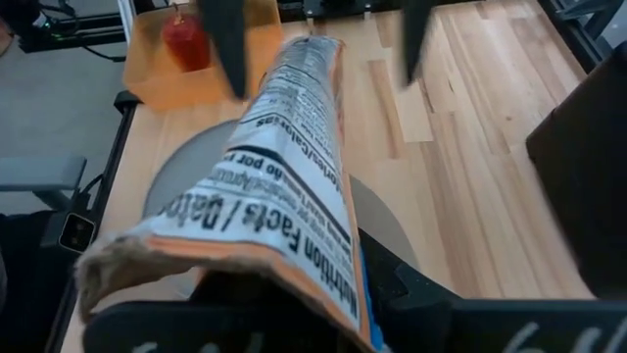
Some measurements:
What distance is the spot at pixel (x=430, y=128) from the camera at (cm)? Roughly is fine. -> 46 centimetres
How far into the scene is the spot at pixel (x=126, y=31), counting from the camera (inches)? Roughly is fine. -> 22 inches
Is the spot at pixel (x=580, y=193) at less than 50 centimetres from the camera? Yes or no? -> yes
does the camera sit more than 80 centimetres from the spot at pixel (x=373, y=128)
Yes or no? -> no
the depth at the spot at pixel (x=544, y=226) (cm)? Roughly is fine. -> 37 centimetres
